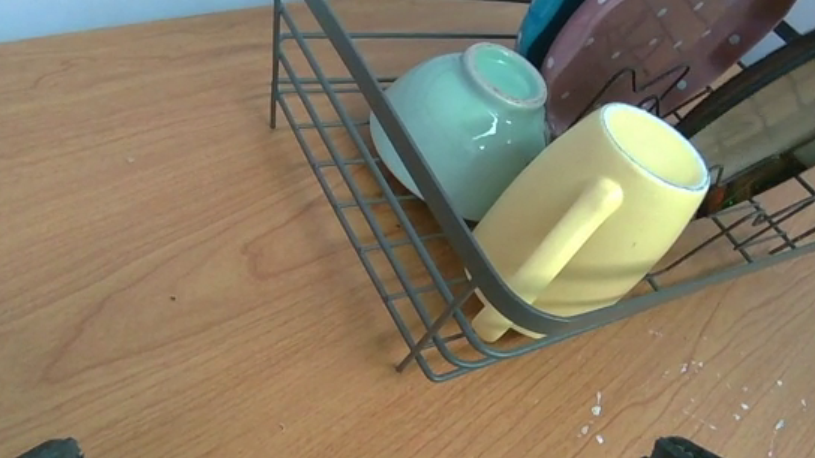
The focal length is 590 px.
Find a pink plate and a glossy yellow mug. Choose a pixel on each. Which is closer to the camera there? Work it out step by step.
Pink plate: at (676, 17), depth ≈ 37.1 cm
Glossy yellow mug: at (600, 207), depth ≈ 24.2 cm
Compare the depths: 24.2 < 37.1
Closer to the camera: glossy yellow mug
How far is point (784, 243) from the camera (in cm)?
47.8
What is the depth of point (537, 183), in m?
0.274
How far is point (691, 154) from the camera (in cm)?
26.3
